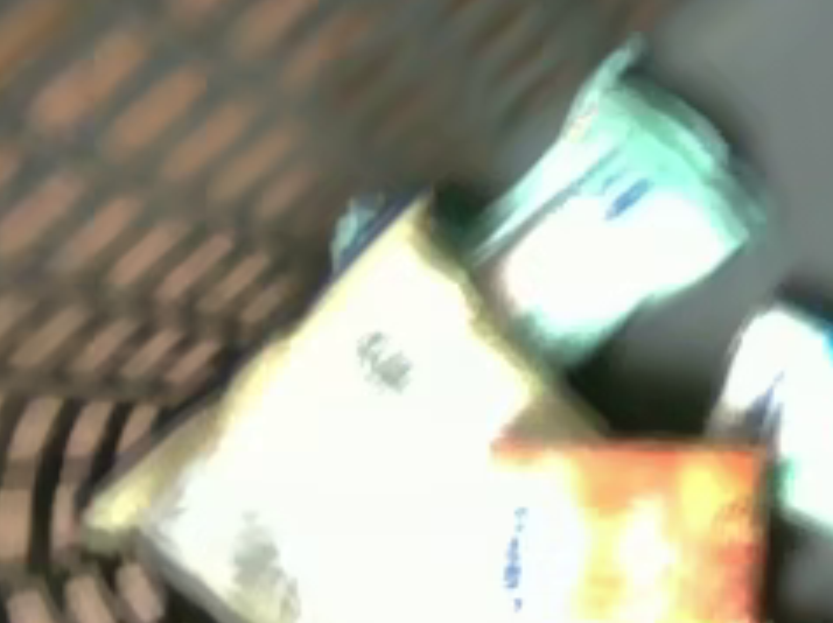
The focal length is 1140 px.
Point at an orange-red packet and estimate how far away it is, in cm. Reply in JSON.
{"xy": [638, 516], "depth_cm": 29.0}
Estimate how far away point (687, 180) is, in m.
0.33
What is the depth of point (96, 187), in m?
0.26
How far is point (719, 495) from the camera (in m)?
0.29
